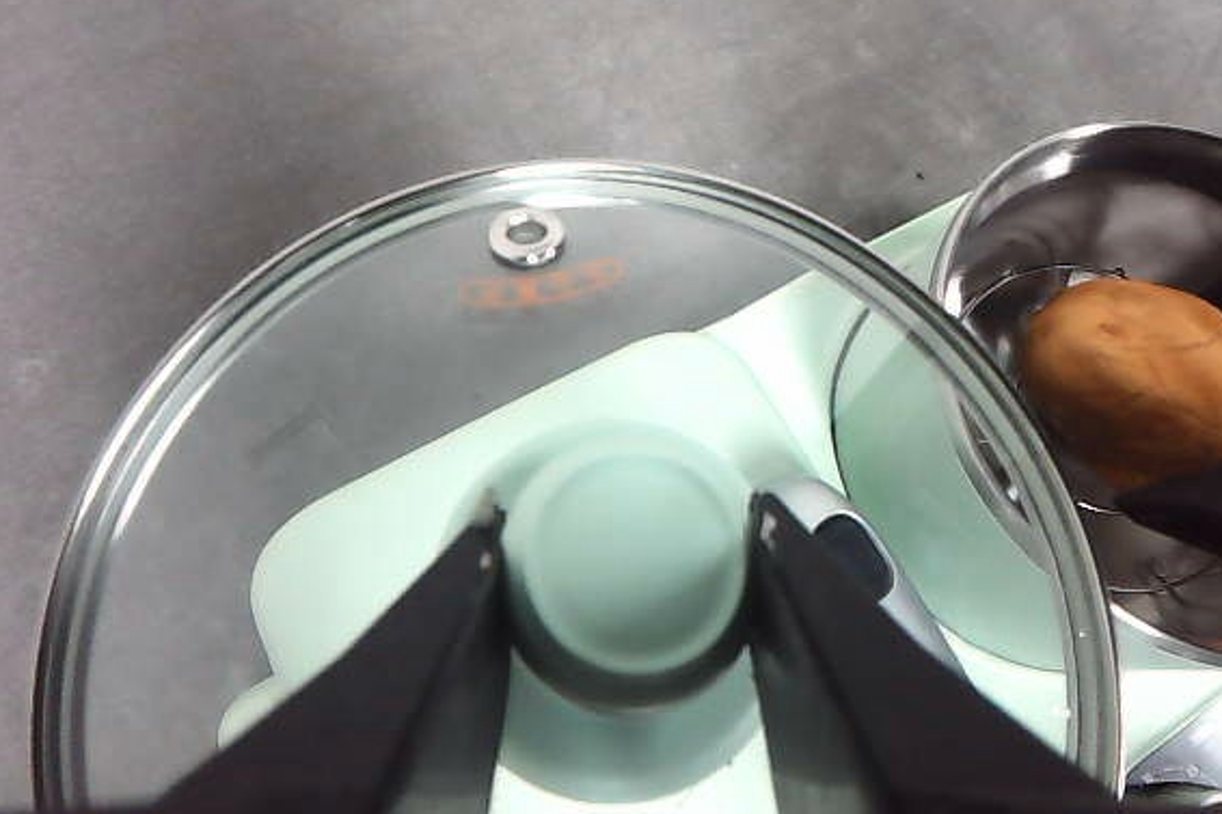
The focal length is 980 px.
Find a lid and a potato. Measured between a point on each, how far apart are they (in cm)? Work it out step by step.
Lid: pixel (605, 389), depth ~ 30.3 cm
Potato: pixel (1158, 389), depth ~ 28.1 cm
Offset in the image plane ~ 15.8 cm
Depth offset = 30.3 - 28.1 = 2.2 cm
Straight-line distance = sqrt(offset in the image plane**2 + depth offset**2) = sqrt(15.8**2 + 2.2**2) = 16.0 cm
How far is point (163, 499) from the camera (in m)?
0.15
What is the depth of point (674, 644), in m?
0.10
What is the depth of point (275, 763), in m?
0.07
